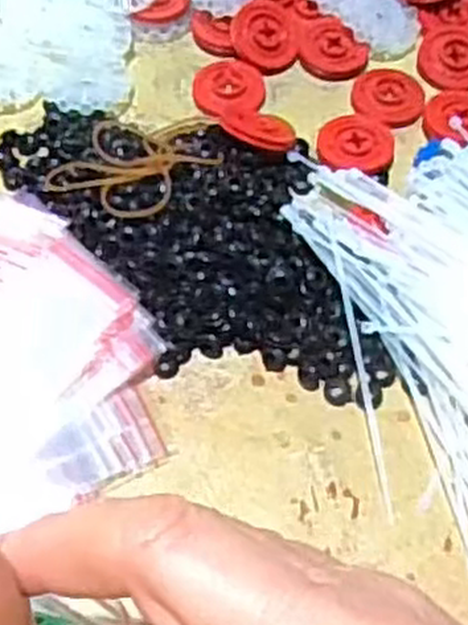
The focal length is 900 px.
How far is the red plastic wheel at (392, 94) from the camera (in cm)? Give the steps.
Endpoints: (350, 98), (425, 98)
True size ≈ 3.4 cm
Size in the image = 425 − 350 = 75 px
Distance = focal length × true size / size in the image = 900 × 3.4 / 75 = 40.8 cm
